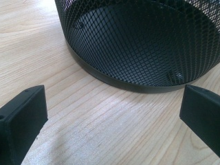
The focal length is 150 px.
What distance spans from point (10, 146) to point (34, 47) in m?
0.140

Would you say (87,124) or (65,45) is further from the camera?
(65,45)

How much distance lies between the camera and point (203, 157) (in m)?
0.125

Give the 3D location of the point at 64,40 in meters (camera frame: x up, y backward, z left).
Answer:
(0.053, -0.183, 0.057)

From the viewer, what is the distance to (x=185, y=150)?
126 mm

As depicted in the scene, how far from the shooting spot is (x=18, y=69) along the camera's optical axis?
0.150m

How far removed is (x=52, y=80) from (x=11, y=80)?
4.1 cm

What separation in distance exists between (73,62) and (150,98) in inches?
3.53

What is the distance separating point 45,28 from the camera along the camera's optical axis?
0.631ft

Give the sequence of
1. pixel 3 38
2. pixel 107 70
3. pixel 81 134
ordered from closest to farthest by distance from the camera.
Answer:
pixel 81 134 < pixel 107 70 < pixel 3 38

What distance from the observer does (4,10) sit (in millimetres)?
207

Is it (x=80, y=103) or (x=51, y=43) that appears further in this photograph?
(x=51, y=43)

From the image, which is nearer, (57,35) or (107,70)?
(107,70)

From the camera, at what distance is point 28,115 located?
7.2 cm

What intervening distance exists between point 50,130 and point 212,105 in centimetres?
11.3

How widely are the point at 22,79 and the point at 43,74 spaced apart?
21 mm

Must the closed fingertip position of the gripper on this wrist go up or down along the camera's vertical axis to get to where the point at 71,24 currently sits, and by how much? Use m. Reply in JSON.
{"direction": "up", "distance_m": 0.060}

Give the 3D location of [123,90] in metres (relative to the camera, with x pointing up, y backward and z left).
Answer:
(-0.008, -0.152, -0.013)

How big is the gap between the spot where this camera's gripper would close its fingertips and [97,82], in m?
0.042

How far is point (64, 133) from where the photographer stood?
12.1cm

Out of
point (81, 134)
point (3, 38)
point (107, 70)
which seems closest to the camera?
point (81, 134)

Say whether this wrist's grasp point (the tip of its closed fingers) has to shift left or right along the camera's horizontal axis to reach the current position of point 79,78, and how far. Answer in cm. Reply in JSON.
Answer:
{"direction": "left", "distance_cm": 3.2}

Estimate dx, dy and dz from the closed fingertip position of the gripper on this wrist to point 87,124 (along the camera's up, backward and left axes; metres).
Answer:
(-0.029, -0.013, 0.019)

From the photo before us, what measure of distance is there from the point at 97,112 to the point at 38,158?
59 mm

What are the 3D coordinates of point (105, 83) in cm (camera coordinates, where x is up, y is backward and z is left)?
(-0.1, -15.3, 0.5)

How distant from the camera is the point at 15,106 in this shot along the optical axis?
0.217 feet

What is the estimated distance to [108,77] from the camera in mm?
147
